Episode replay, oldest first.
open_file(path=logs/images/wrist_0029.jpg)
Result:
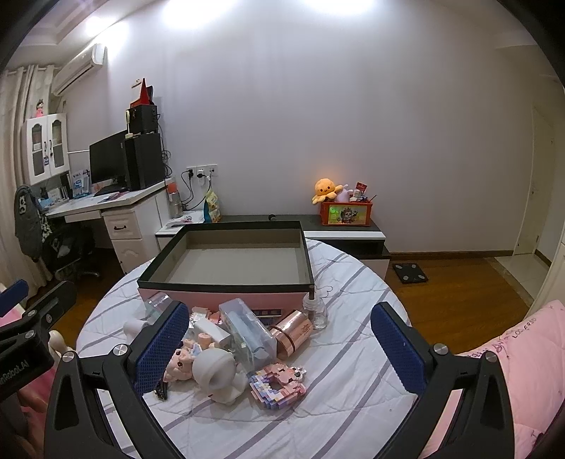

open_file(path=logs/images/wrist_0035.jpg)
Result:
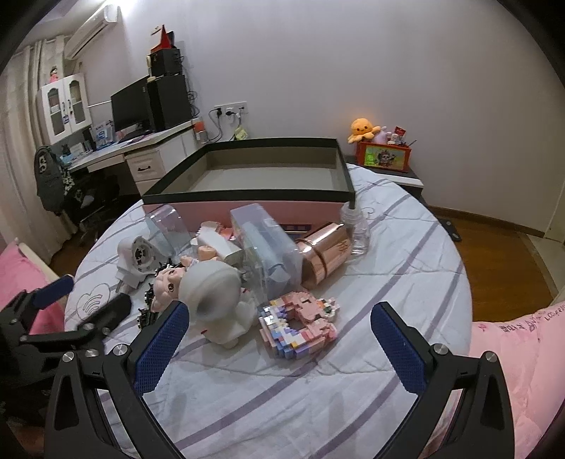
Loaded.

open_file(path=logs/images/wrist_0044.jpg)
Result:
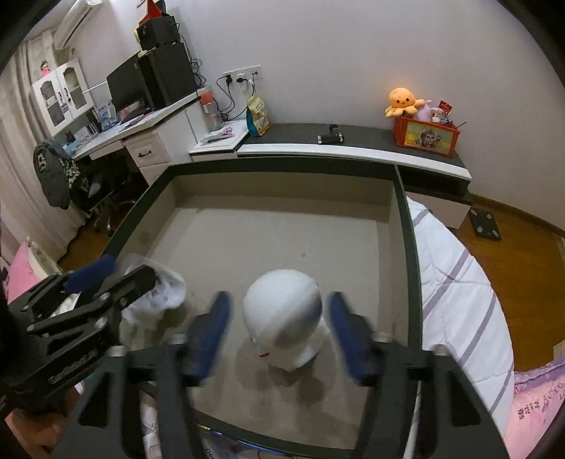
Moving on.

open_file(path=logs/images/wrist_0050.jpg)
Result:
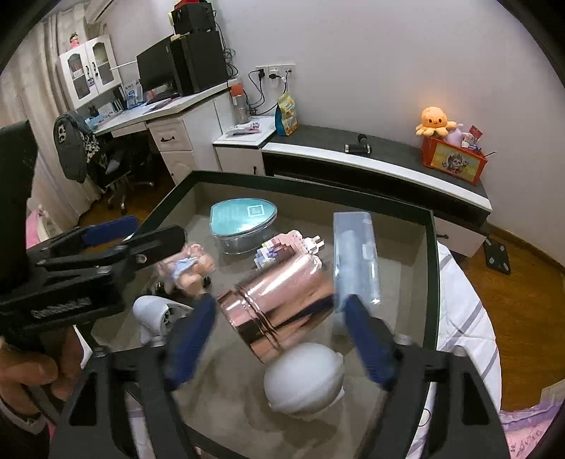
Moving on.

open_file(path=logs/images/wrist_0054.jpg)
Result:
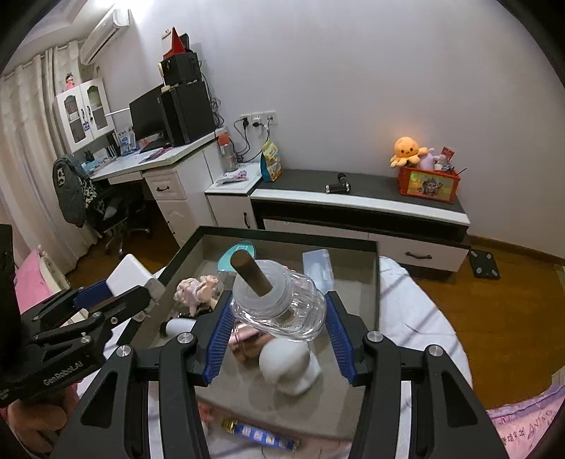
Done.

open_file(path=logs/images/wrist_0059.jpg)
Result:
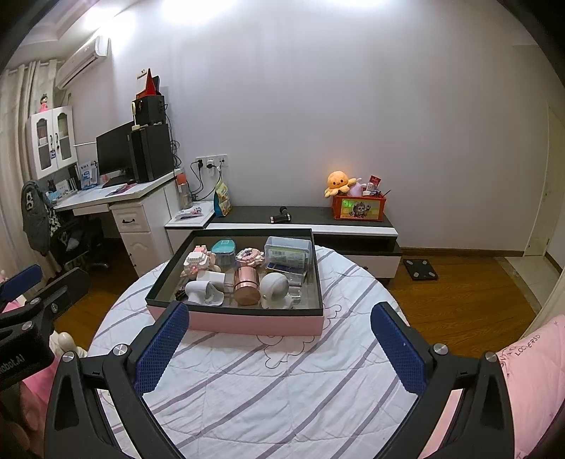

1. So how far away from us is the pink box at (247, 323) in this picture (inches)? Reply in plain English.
I'd say 11.6 inches.
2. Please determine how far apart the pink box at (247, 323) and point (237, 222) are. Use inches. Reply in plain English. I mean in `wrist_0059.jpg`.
The distance is about 43.6 inches.
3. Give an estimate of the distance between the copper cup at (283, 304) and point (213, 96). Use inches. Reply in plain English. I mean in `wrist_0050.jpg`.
My estimate is 49.8 inches.
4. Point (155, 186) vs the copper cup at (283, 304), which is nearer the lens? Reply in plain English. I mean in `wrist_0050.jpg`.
The nearer one is the copper cup at (283, 304).
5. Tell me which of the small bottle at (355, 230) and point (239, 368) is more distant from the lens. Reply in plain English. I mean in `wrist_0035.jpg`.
The more distant is the small bottle at (355, 230).
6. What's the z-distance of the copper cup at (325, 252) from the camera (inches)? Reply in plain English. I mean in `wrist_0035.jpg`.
About 7.3 inches from the camera.
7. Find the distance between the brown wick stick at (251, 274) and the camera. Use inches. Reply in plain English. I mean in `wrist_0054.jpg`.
Maybe 3.1 inches.
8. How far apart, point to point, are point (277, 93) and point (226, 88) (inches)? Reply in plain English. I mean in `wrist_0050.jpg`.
12.0 inches or so.
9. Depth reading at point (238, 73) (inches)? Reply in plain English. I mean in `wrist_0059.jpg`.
It's about 43.6 inches away.
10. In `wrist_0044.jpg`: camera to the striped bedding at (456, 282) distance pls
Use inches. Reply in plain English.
The striped bedding at (456, 282) sits about 6.0 inches away.
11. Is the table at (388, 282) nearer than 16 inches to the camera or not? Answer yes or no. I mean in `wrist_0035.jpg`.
Yes
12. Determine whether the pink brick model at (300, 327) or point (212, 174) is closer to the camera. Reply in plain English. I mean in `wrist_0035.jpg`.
The pink brick model at (300, 327).
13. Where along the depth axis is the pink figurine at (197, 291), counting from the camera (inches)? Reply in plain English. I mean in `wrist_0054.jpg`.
About 9.8 inches.
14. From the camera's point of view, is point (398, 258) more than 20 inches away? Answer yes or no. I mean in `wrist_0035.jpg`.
No
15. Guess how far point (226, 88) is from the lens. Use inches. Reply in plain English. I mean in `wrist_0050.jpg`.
Approximately 40.5 inches.
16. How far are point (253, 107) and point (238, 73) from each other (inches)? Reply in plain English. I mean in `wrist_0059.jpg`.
About 11.0 inches.
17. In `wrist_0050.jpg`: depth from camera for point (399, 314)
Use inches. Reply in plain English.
The depth is 6.6 inches.
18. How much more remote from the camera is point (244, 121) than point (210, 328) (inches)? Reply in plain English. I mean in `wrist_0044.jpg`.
Looks like 43.3 inches.
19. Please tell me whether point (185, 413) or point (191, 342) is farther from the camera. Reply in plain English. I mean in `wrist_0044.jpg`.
Point (191, 342) is more distant.
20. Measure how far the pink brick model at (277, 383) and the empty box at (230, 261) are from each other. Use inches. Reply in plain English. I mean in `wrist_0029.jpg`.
Somewhere around 11.3 inches.
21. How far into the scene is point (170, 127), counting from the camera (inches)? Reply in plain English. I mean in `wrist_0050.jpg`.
35.2 inches, roughly.
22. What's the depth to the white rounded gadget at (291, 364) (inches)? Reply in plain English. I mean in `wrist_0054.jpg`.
6.2 inches or so.
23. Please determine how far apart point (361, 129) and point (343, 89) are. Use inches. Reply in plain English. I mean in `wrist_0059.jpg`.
Close to 11.6 inches.
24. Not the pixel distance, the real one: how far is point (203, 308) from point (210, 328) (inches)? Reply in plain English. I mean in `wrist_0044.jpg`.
It's about 4.5 inches.
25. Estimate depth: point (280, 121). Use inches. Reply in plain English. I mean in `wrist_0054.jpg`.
Roughly 46.3 inches from the viewpoint.
